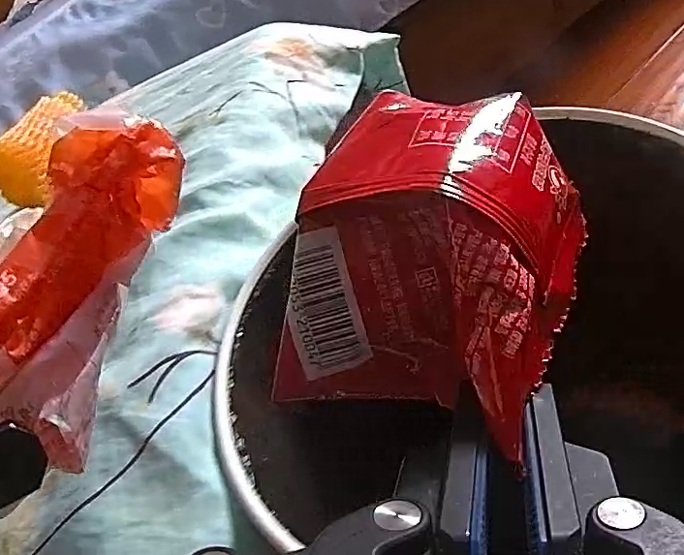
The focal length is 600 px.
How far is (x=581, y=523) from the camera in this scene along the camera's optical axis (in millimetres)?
74

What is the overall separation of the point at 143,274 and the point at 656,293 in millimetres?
222

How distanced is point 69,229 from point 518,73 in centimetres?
110.3

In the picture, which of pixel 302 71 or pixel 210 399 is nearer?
pixel 210 399

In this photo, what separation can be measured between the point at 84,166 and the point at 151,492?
3.78 inches

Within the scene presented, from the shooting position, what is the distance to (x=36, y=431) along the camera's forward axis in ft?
0.43

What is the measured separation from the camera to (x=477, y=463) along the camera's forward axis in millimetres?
89

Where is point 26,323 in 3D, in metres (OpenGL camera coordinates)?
(-0.078, -0.012, -0.131)

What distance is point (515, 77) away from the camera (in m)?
1.08

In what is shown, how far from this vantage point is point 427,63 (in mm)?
869

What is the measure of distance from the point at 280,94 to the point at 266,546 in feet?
0.84

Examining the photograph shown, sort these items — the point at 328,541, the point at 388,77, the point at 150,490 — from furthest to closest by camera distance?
1. the point at 388,77
2. the point at 150,490
3. the point at 328,541

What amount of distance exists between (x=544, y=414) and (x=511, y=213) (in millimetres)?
37

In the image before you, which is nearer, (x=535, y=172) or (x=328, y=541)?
(x=328, y=541)

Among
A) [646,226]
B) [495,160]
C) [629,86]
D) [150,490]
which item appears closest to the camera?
[495,160]

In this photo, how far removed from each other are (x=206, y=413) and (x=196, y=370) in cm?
1.6

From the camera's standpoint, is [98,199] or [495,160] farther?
[98,199]

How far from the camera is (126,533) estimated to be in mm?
162

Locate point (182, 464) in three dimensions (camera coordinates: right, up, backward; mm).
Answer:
(-52, -57, -177)

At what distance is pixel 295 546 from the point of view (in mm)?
151

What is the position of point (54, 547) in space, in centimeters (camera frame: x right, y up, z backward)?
(-9.8, -8.5, -16.4)

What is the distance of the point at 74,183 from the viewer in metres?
0.14

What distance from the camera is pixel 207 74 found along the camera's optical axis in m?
0.38
